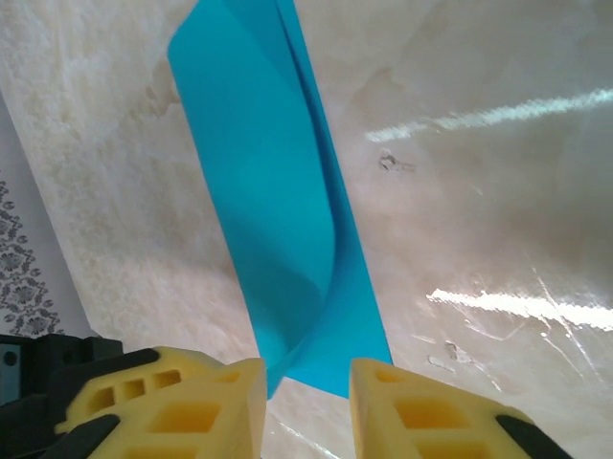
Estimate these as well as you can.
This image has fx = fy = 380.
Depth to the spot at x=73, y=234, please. 0.521 m
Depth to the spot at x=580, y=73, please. 0.087 m
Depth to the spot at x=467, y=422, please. 0.062 m
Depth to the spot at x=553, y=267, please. 0.104 m
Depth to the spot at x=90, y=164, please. 0.366 m
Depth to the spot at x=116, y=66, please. 0.257 m
